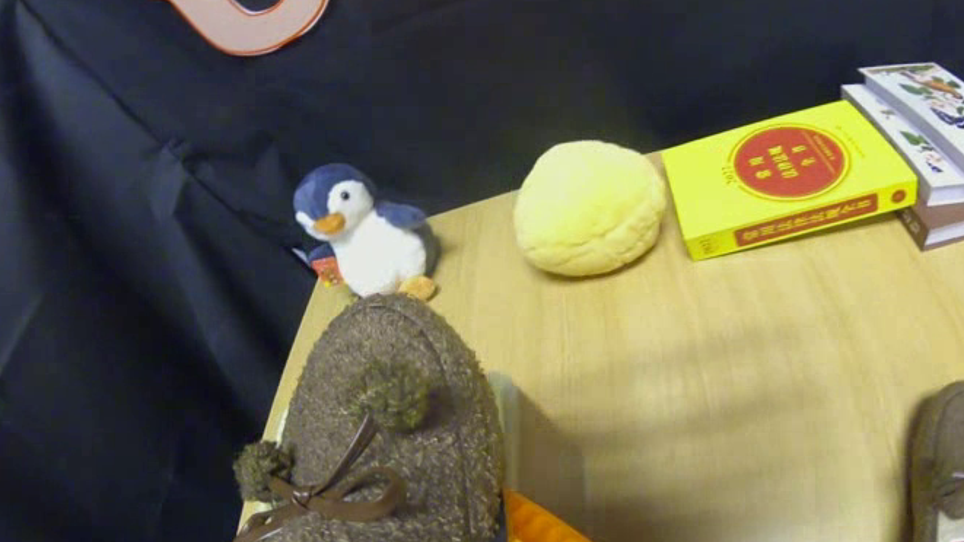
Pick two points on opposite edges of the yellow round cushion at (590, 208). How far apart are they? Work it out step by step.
Actual size ≈ 16.3 cm
Edge pixels: (513, 218), (670, 198)
Size in the image = sqrt((670 - 513)^2 + (218 - 198)^2) = 158 px
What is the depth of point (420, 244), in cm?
59.7
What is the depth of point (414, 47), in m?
0.583
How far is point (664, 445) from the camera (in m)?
0.361
